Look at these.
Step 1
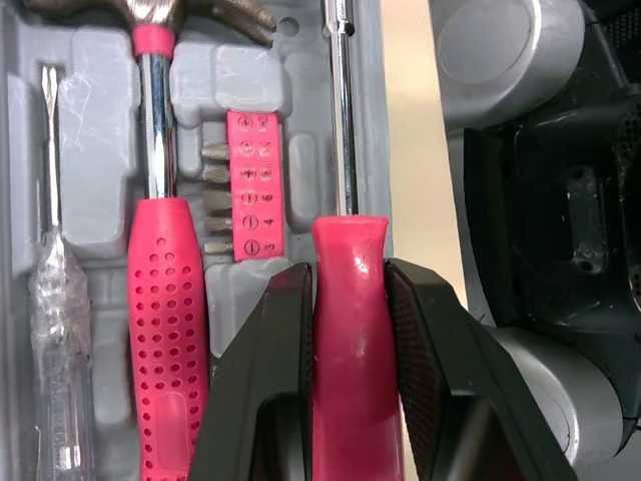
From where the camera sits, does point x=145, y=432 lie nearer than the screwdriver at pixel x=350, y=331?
No
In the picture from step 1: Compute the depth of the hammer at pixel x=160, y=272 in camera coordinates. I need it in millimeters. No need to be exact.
113 millimetres
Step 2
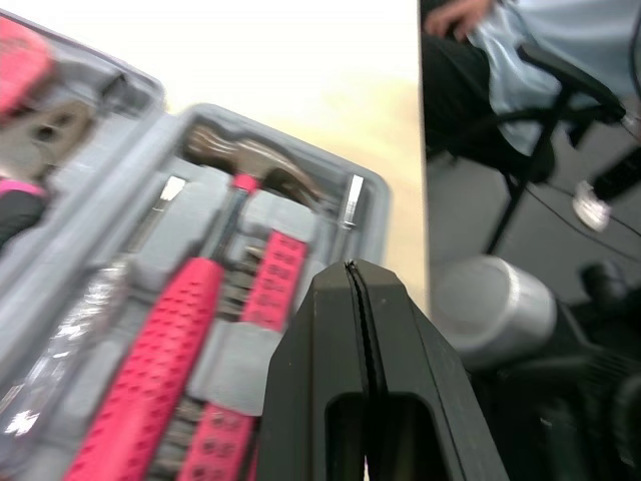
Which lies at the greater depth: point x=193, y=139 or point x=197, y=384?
Point x=193, y=139
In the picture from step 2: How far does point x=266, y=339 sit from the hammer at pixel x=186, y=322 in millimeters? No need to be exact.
29 millimetres
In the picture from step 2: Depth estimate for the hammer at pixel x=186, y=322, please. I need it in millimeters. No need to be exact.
140 millimetres
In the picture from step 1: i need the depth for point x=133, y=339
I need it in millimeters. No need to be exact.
114 millimetres
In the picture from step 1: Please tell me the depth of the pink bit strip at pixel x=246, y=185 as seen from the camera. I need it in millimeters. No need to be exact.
121 millimetres
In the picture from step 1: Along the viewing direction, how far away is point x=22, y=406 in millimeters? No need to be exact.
108 millimetres
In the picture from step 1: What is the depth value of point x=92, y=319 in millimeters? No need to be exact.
116 millimetres
